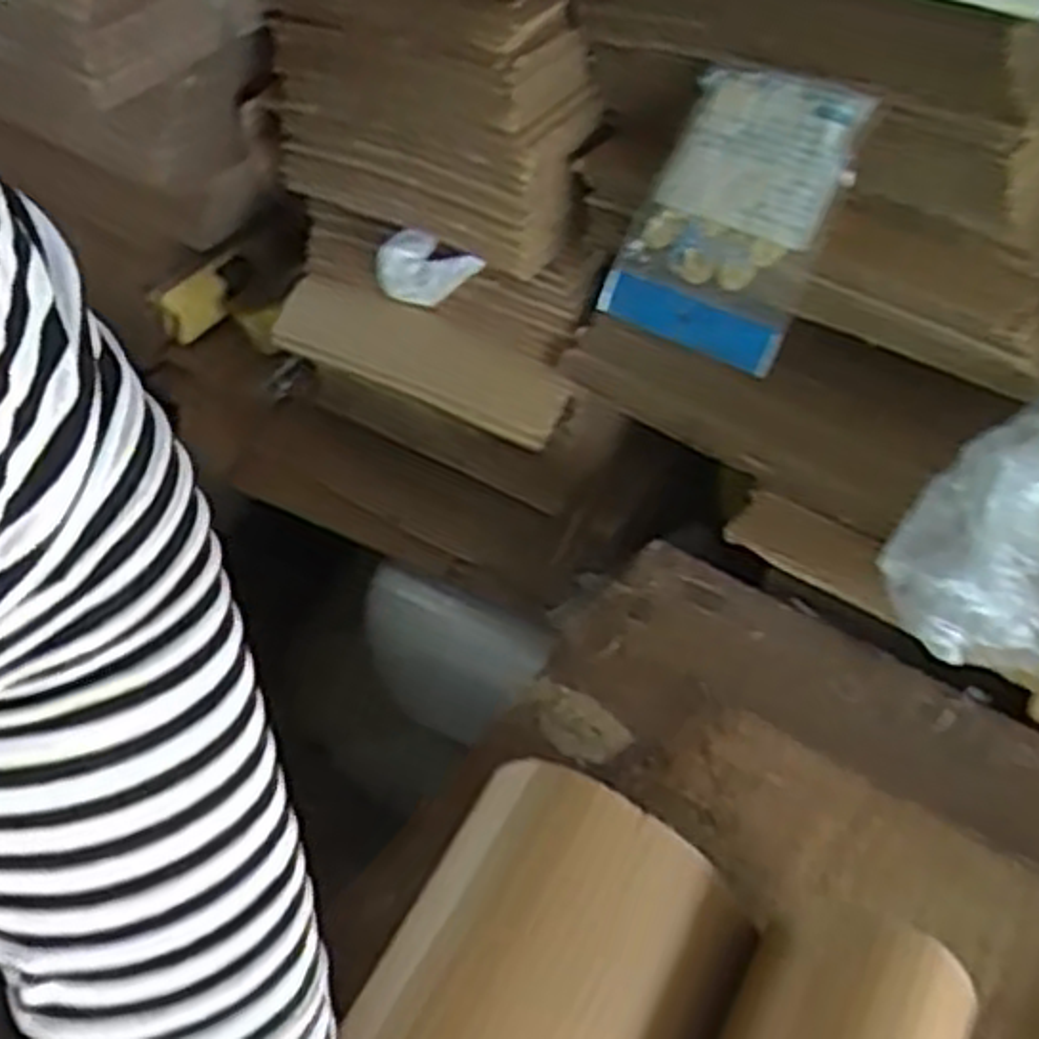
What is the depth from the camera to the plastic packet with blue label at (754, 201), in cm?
77.8
